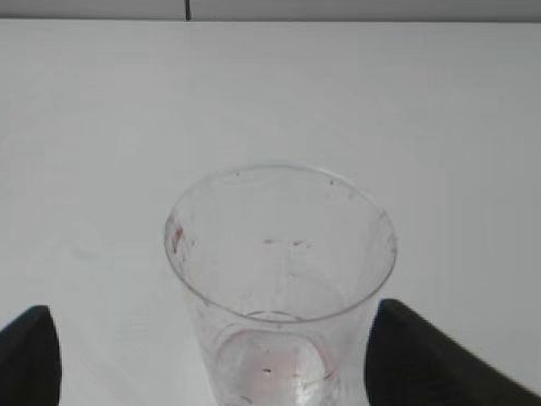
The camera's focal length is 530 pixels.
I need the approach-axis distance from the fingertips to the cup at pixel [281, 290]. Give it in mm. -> approximately 122 millimeters
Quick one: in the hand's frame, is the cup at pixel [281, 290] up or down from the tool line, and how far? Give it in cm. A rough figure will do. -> 6 centimeters down
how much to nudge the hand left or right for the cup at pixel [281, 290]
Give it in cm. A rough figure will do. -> 3 centimeters to the right
